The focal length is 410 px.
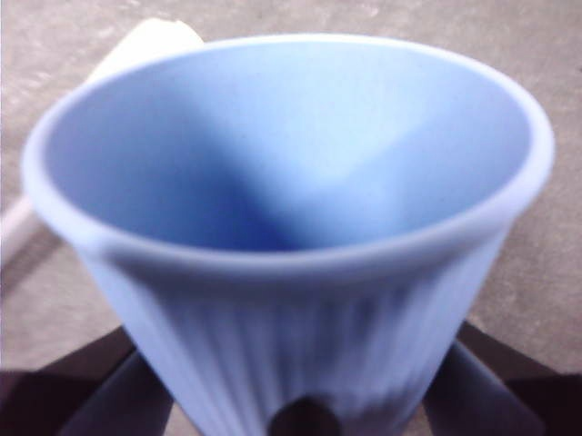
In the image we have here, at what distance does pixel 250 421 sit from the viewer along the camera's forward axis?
0.227 ft

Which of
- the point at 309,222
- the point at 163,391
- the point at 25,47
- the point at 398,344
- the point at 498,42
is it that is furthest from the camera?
the point at 25,47

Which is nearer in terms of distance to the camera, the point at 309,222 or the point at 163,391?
the point at 163,391

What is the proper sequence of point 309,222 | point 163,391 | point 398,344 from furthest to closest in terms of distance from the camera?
point 309,222 → point 163,391 → point 398,344

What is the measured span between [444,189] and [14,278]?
0.229 m

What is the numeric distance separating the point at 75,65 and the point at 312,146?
0.300m

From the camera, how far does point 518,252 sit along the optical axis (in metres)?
0.196

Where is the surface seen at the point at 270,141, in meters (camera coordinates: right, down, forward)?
(-0.007, -0.020, 0.110)

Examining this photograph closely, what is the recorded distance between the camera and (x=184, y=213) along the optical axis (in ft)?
0.349

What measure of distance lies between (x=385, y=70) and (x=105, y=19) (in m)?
0.360

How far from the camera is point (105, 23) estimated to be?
36.1cm

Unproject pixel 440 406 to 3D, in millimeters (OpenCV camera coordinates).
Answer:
(32, 42, 91)

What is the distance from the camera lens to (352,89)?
0.100 metres

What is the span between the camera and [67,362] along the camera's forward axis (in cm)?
7.5

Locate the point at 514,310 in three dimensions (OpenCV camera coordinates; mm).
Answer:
(95, 41, 181)

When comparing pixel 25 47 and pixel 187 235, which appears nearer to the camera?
pixel 187 235

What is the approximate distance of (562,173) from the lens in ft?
0.722

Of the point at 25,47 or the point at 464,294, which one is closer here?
the point at 464,294

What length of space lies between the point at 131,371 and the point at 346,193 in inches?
2.67

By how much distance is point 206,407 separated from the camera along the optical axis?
0.235ft

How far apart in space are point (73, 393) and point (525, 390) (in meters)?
0.067

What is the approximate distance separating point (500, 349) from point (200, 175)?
3.12 inches

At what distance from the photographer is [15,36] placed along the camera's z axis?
36.9 cm
